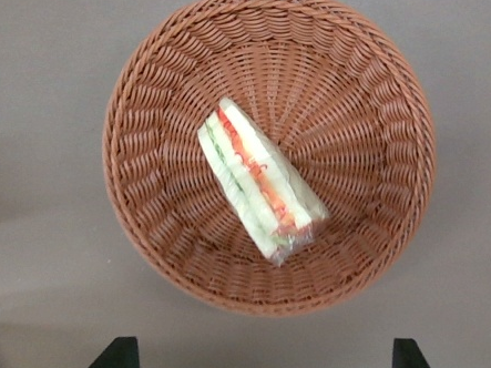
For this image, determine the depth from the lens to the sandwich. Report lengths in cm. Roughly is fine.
34

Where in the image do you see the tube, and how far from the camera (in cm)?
Not visible.

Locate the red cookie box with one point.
No red cookie box in this image.

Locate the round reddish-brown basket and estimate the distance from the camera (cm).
(153, 80), 37cm

